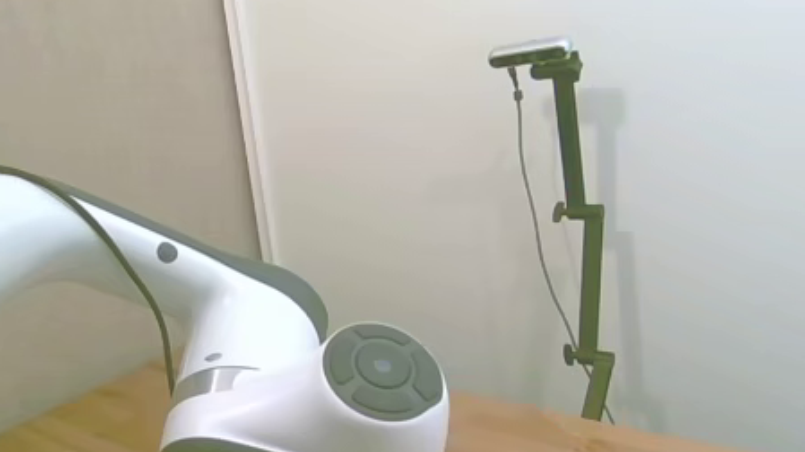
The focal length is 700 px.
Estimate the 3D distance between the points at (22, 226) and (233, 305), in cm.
14.8
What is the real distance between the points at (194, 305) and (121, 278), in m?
0.055
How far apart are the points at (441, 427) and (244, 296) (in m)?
0.158
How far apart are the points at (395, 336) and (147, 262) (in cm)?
16.8
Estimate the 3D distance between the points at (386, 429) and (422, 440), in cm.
2.5
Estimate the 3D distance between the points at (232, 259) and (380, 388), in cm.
15.9
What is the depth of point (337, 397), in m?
0.385
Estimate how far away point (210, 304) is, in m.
0.485
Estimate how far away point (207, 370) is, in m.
0.441
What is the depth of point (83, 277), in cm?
46.2
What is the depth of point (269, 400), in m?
0.407
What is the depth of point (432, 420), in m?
0.394
